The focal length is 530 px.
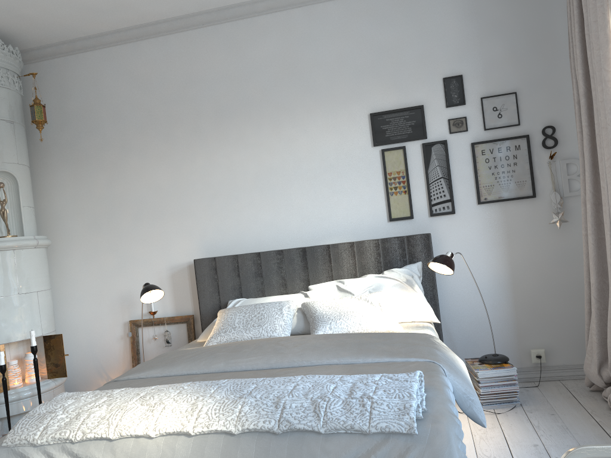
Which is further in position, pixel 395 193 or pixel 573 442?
pixel 395 193

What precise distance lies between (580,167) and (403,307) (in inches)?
52.6

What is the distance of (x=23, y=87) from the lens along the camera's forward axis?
426 cm

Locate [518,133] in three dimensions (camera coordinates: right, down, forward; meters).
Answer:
(1.41, -0.70, 3.49)

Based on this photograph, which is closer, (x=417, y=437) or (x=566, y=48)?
(x=417, y=437)

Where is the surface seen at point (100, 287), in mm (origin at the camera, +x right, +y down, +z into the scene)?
(-1612, 386, 4162)

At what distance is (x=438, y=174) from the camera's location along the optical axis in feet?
11.8

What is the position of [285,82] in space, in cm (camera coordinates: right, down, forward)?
(-14, -112, 381)

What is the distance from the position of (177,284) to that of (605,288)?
2.86 m

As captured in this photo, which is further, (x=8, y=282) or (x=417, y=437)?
(x=8, y=282)

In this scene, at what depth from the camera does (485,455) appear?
248 centimetres

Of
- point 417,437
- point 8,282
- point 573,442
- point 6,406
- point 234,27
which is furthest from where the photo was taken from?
point 234,27

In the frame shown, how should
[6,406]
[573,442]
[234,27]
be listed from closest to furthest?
[573,442], [6,406], [234,27]

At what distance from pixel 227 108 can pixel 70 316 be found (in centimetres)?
208

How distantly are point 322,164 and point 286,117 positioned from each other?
43cm

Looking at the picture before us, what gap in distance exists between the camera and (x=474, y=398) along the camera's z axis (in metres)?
2.24

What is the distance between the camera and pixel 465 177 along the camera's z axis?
140 inches

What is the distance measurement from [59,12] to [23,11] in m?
0.22

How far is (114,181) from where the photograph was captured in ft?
13.5

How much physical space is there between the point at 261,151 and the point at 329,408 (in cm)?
254

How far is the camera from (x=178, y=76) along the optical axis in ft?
13.1

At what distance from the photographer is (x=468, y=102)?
3.55 metres

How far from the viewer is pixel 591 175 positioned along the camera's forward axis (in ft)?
9.70
